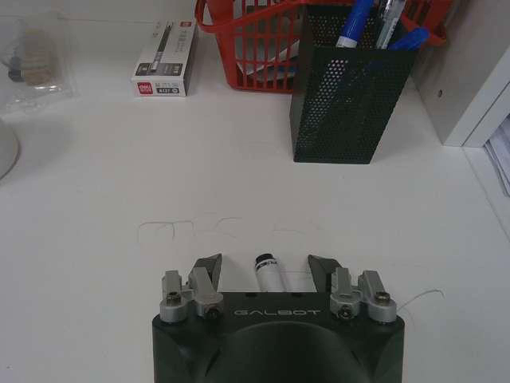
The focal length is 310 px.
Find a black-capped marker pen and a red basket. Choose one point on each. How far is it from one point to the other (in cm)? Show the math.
Black-capped marker pen: at (268, 272), depth ~ 21.1 cm
Red basket: at (257, 49), depth ~ 30.9 cm
Difference across the image ~ 19.7 cm
Depth difference = 30.9 - 21.1 = 9.8 cm
Straight-line distance = sqrt(difference across the image**2 + depth difference**2) = sqrt(19.7**2 + 9.8**2) = 22.0 cm
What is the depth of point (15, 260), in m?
0.229
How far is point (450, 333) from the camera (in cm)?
20.3
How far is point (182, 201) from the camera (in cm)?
26.4
